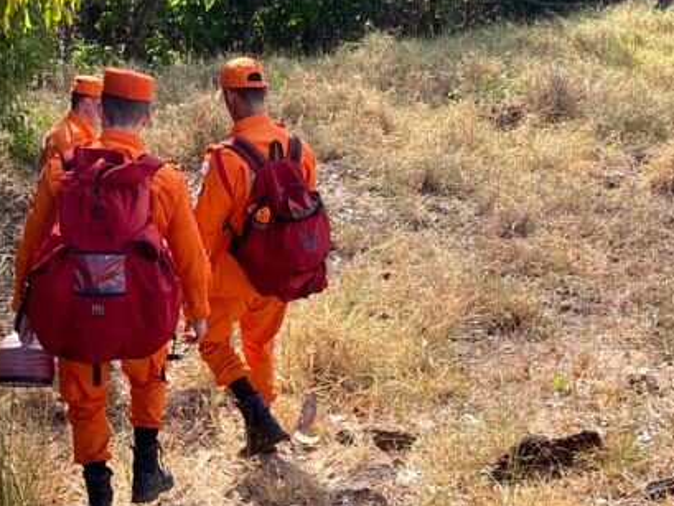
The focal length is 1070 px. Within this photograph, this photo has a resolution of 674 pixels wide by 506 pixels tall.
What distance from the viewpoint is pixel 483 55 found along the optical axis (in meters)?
10.9

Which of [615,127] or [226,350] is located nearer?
[226,350]

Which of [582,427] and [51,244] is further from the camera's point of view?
[582,427]

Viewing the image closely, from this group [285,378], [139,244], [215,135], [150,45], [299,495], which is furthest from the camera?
[150,45]

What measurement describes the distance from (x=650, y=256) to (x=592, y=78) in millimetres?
3839

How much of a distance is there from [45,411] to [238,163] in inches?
59.2

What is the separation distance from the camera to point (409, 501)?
12.5 ft

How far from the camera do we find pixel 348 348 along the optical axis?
15.9ft

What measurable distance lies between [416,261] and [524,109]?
325 cm

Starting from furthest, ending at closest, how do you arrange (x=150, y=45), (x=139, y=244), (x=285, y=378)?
(x=150, y=45)
(x=285, y=378)
(x=139, y=244)

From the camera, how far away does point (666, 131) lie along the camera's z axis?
8204 mm

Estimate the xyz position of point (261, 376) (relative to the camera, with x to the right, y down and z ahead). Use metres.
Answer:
(-0.30, 0.49, 4.21)

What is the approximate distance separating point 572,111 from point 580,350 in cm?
420

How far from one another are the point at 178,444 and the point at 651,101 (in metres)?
5.82

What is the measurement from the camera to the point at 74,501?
3.80 m

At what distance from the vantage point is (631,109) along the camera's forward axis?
8588 millimetres

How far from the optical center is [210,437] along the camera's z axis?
4.35m

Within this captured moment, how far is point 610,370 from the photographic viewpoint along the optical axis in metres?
4.82

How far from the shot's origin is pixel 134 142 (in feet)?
11.2

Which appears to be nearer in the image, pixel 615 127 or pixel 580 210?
pixel 580 210

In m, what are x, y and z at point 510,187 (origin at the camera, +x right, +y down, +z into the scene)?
(1.13, -0.43, 7.21)

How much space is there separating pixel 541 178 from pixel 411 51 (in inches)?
168

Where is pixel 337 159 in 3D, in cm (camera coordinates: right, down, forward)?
(-1, -69, 800)
